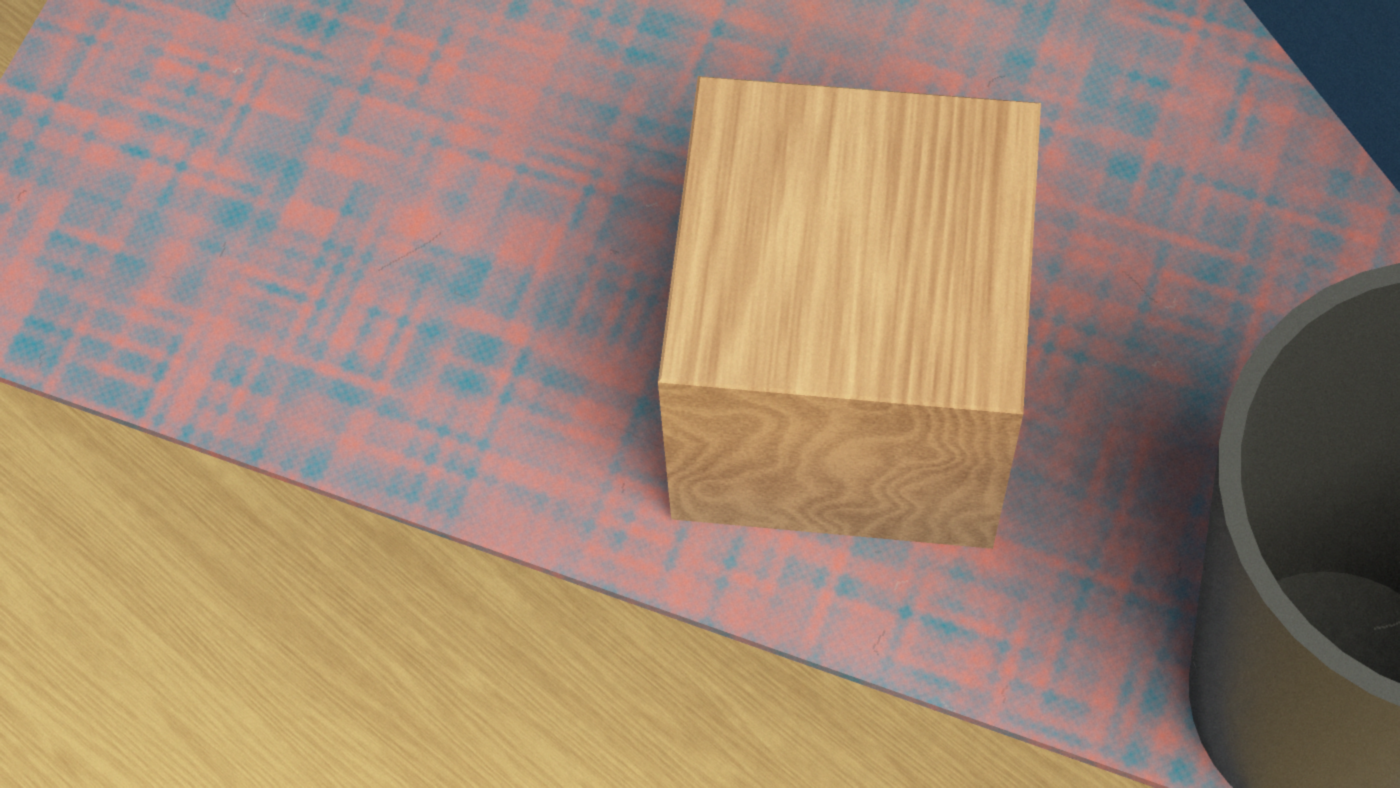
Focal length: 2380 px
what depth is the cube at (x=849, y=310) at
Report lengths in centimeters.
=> 38
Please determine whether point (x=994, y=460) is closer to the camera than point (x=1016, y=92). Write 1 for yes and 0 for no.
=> 1
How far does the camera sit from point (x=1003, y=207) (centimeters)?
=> 38
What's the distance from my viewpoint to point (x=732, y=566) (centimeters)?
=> 42
